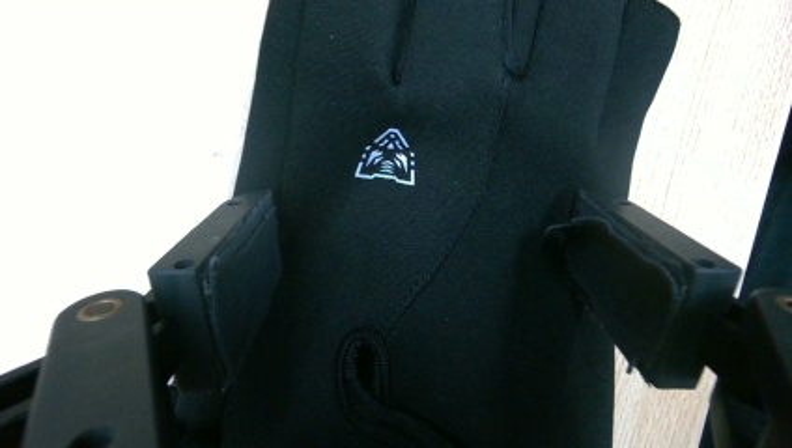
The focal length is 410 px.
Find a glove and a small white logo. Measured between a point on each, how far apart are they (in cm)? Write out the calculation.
Glove: at (447, 111), depth ~ 9.4 cm
Small white logo: at (385, 163), depth ~ 9.4 cm
Gap across the image ~ 1.9 cm
Depth gap = 9.4 - 9.4 = 0.0 cm
Straight-line distance = sqrt(gap across the image**2 + depth gap**2) = sqrt(1.9**2 + 0.0**2) = 1.9 cm
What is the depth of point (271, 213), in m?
0.090
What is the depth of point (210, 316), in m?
0.067
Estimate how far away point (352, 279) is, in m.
0.093
